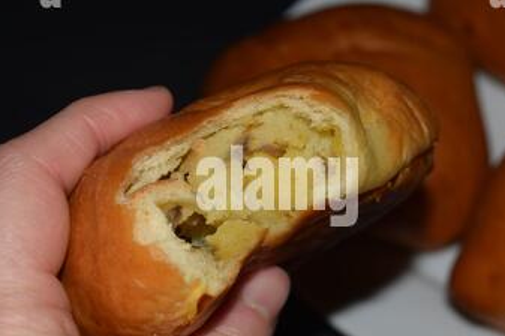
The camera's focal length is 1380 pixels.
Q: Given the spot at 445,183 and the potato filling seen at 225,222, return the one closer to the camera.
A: the potato filling seen at 225,222
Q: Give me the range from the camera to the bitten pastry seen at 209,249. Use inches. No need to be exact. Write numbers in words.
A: thirteen inches
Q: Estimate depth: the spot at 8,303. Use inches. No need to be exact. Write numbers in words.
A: thirteen inches
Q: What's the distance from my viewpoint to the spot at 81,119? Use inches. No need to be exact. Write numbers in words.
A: fifteen inches
